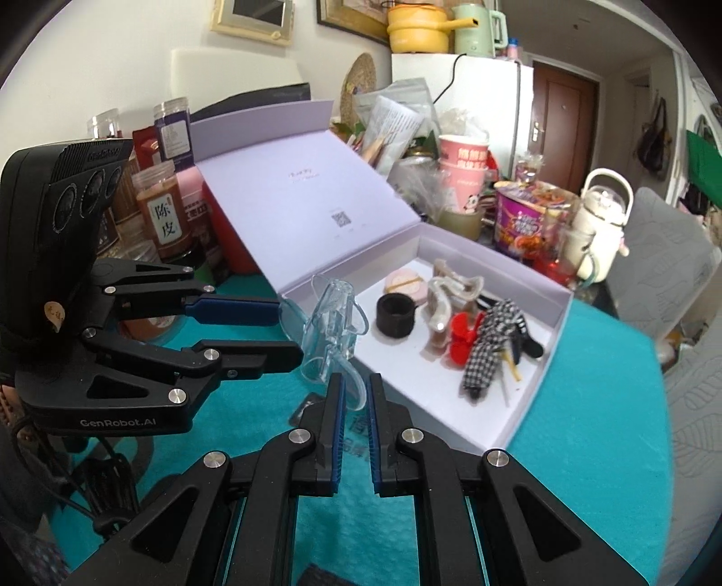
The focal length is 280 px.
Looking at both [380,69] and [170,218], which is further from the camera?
[380,69]

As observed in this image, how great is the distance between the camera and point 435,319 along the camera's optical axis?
24.7 cm

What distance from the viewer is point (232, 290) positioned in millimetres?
357

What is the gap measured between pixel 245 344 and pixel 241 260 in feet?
0.914

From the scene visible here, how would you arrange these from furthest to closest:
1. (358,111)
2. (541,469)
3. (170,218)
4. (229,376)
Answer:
(358,111), (170,218), (541,469), (229,376)

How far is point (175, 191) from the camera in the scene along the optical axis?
0.866ft

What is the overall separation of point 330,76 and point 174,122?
554 millimetres

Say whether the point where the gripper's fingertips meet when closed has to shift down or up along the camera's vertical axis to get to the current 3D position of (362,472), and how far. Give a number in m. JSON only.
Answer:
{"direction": "down", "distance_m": 0.085}

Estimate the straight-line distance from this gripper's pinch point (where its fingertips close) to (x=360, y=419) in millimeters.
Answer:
101

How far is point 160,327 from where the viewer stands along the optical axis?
0.268 metres

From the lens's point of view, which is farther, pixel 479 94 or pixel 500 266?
pixel 479 94

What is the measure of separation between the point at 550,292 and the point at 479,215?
23.2cm

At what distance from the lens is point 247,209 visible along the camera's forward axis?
27.2cm

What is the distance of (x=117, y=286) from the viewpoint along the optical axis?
0.113 m

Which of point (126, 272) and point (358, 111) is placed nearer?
point (126, 272)

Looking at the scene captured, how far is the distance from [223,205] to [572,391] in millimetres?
415

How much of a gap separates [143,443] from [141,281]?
16.8cm

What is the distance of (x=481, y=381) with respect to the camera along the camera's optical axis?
0.677 ft

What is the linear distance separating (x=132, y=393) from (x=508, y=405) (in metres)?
0.260

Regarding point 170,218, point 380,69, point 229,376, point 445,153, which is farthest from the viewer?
point 380,69

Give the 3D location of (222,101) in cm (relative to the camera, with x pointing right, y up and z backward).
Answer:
(-21.2, 33.1, -31.6)

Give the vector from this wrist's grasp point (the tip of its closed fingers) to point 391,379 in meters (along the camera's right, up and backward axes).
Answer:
(0.031, -0.028, -0.111)

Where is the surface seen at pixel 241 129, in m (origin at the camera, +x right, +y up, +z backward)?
(-0.147, 0.232, -0.286)

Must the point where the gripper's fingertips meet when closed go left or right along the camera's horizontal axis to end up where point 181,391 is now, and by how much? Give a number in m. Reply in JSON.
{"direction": "left", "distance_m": 0.065}

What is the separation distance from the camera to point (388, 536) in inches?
5.50

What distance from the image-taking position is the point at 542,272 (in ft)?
1.120

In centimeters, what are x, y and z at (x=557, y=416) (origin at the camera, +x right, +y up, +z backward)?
(18.7, -10.0, -19.2)
